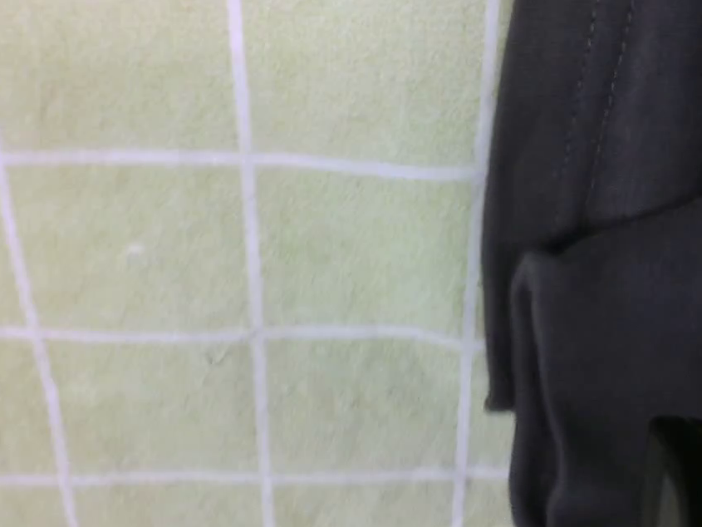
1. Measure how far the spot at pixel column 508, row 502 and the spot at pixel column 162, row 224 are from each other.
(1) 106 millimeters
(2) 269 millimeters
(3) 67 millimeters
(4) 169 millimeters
1
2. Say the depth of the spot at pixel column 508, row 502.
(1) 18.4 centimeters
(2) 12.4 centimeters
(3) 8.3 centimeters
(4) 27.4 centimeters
1
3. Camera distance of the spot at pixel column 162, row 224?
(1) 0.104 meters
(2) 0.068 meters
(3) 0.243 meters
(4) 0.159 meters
4
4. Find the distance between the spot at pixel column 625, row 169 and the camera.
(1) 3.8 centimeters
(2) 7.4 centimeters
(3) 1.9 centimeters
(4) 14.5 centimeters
4
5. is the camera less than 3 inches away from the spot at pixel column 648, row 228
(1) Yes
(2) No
2
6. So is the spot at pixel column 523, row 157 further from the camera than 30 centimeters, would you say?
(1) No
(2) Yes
1
